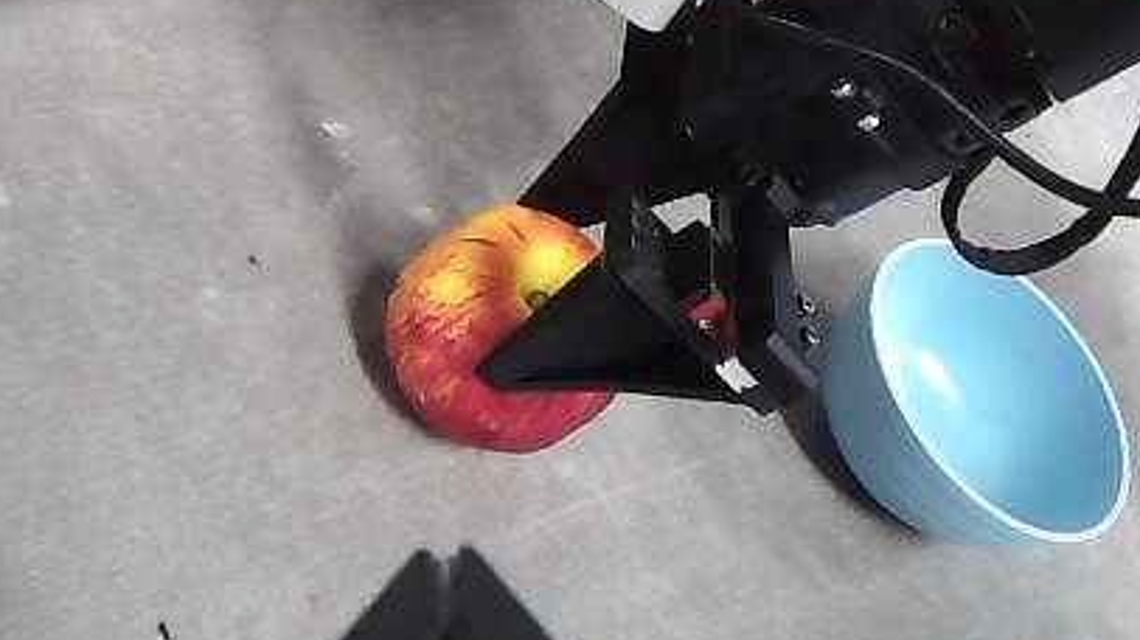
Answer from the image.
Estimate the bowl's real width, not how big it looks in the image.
11.4 cm

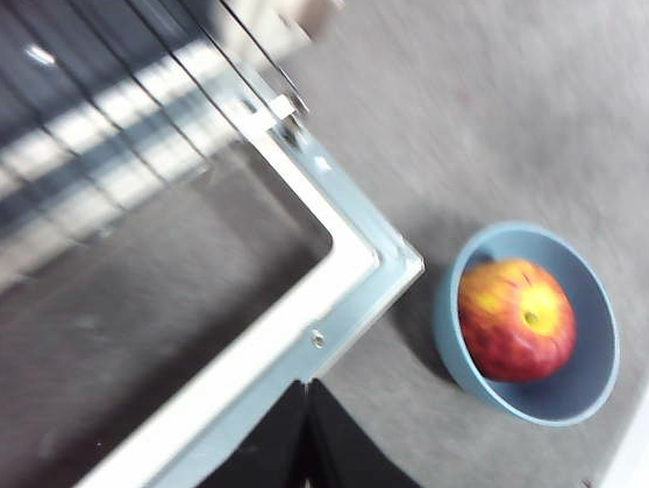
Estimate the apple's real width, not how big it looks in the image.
6.6 cm

